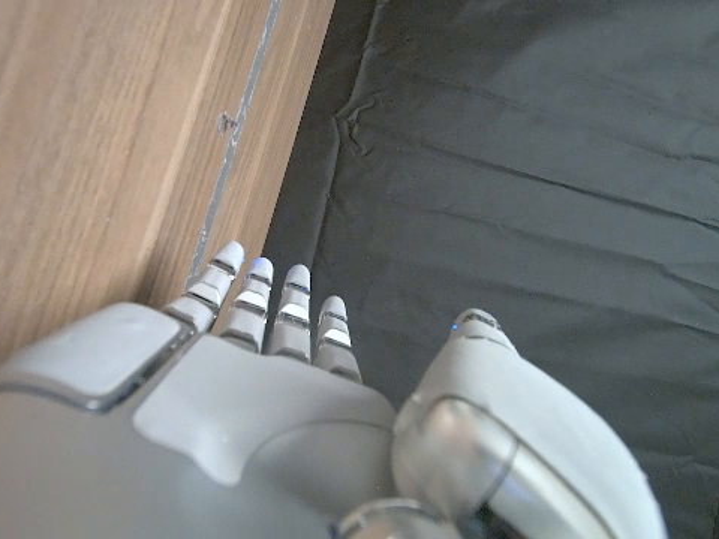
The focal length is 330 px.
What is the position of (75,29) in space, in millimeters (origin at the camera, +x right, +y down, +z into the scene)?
(-92, -72, 99)

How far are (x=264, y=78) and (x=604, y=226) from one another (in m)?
0.585

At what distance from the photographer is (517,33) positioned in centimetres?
62.0

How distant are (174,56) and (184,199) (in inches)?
3.03

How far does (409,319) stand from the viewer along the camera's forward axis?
1.794ft

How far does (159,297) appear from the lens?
0.204m

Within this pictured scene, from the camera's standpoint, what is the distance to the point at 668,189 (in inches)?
24.94

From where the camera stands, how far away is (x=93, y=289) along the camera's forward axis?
136 mm

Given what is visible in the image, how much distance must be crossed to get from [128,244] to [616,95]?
772mm

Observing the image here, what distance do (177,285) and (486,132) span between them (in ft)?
1.794

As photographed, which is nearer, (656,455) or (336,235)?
(336,235)

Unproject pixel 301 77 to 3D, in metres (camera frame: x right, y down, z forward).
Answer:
(-0.083, -0.246, 0.463)

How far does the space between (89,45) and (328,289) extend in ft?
1.436

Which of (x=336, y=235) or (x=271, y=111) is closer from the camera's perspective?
(x=271, y=111)

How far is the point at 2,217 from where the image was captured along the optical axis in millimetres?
88

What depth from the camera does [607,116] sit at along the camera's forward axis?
2.065 feet

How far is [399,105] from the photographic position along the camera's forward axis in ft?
1.895

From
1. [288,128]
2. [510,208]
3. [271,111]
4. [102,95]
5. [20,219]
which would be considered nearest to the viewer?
[20,219]

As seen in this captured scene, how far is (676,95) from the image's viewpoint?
650mm

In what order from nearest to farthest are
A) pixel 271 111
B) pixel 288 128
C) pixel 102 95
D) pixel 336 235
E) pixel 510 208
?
pixel 102 95
pixel 271 111
pixel 288 128
pixel 336 235
pixel 510 208

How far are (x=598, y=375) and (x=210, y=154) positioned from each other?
0.656 metres

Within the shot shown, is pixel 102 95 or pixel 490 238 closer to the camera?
pixel 102 95

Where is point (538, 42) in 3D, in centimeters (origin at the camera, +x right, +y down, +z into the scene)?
(29.9, -35.7, 62.4)
